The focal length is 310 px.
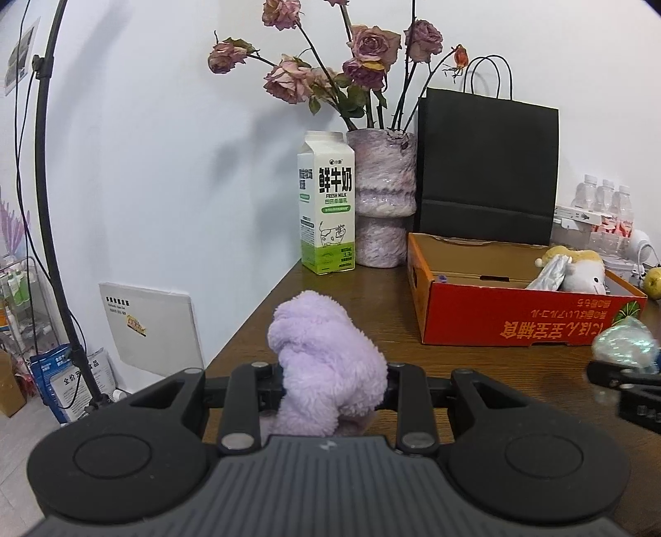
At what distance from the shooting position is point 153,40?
55.8 cm

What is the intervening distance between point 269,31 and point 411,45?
14.83 inches

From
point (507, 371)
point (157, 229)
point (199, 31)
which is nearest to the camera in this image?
point (507, 371)

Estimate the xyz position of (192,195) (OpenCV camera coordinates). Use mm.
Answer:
(-338, -198, 697)

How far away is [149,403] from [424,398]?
0.265 feet

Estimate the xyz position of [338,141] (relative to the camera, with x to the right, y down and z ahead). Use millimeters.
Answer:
(17, -224, 480)

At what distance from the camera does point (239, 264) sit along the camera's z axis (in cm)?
73.5

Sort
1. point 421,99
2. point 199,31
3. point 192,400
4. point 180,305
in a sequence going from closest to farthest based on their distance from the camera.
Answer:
point 192,400
point 421,99
point 199,31
point 180,305

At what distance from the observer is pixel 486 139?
439 mm

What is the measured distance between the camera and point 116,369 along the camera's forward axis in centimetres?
100.9

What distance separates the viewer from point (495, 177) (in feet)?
1.492

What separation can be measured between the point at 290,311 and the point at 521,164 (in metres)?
0.510

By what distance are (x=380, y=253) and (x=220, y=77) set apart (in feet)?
1.805

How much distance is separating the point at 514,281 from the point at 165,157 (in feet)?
2.760

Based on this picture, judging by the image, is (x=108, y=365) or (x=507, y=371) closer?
(x=507, y=371)

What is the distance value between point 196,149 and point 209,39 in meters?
0.295

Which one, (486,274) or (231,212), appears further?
(231,212)

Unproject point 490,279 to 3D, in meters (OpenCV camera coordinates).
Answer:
(0.287, 0.007, 0.496)

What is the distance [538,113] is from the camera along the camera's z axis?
1.276ft

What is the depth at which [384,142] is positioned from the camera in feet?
1.511

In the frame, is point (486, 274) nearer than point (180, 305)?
Yes

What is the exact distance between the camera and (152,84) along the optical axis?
60.7cm

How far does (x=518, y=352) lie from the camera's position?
28.5 centimetres
